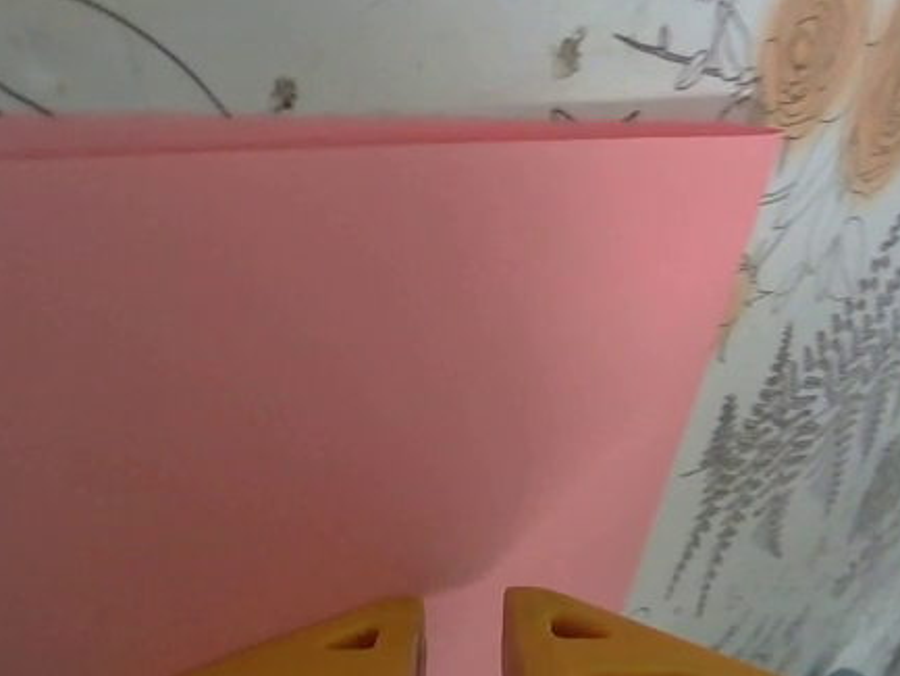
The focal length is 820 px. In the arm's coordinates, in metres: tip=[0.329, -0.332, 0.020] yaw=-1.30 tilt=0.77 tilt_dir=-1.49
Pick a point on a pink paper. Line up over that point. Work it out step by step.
Pink paper: at (265, 390)
Going straight down, the gripper lands at: (427, 599)
Error right in the picture ≈ -0.015 m
Error up in the picture ≈ 0.039 m
Picture right, in the arm's axes = (cos(yaw), sin(yaw)) = (cos(-1.30), sin(-1.30)) = (0.267, -0.964)
Picture up, in the arm's axes = (-sin(yaw), cos(yaw)) = (0.964, 0.267)
Move = error right × picture right + error up × picture up = -0.015 × (0.267, -0.964) + 0.039 × (0.964, 0.267) = (0.034, 0.025) m
Goal = tip + move = (0.329, -0.332) + (0.034, 0.025) = (0.363, -0.307) m
Distance to move = √(0.034² + 0.025²) = 0.042 m
Lined up to begin with (within 0.02 m)? 0.042 ≥ 0.02, so no
